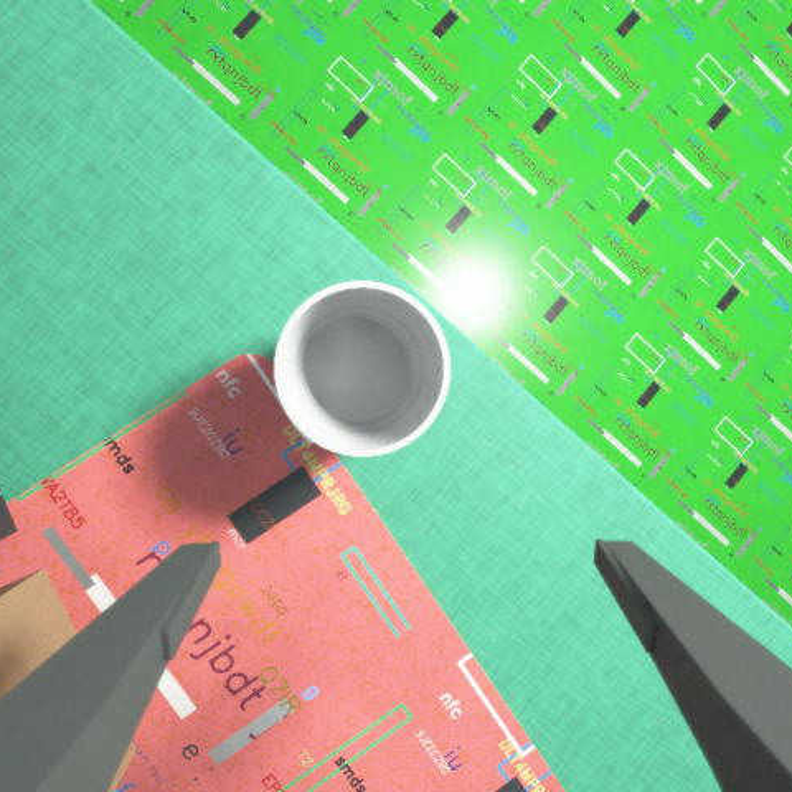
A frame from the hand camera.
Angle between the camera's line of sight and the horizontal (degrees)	84
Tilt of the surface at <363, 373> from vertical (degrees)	90
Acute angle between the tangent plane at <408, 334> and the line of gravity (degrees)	9
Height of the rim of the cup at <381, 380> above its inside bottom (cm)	4.8
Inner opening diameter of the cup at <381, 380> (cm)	5.0
